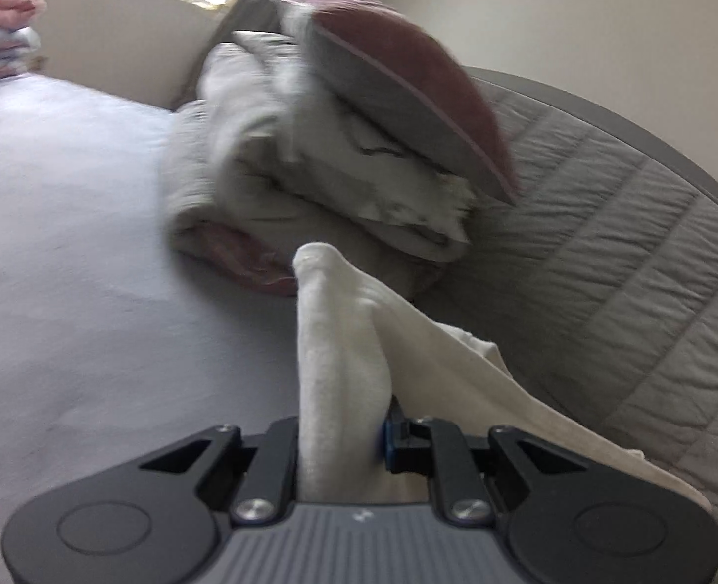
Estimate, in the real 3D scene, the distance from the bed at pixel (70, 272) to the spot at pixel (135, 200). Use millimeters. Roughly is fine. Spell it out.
two hundred forty-two millimetres
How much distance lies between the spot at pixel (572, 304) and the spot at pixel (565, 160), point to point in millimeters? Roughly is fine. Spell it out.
three hundred thirty-one millimetres
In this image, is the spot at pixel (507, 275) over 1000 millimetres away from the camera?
no
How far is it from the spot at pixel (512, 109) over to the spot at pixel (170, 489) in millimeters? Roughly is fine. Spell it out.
one thousand nine millimetres
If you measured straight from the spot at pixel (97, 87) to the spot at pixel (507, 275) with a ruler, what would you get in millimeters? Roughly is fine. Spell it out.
two thousand two hundred seventy-six millimetres
